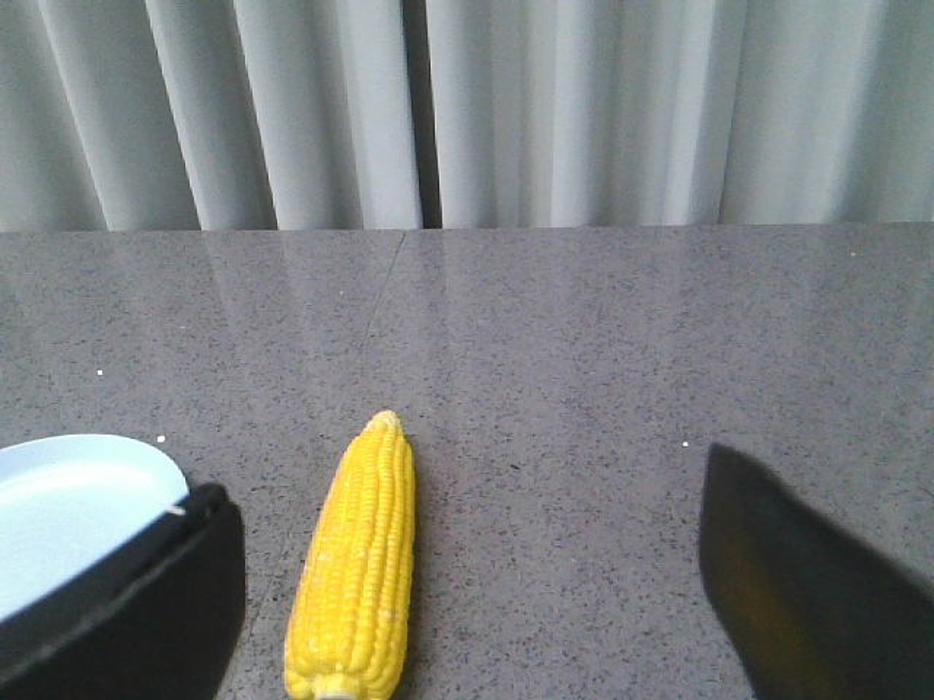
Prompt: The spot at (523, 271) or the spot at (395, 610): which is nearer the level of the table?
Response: Of the spot at (523, 271) and the spot at (395, 610), the spot at (523, 271) is lower.

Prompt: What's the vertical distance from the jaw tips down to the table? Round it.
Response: To bring its tips level with the table, the hand must descend 21 cm.

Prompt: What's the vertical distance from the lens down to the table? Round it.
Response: The lens's height over the table is 30 cm.

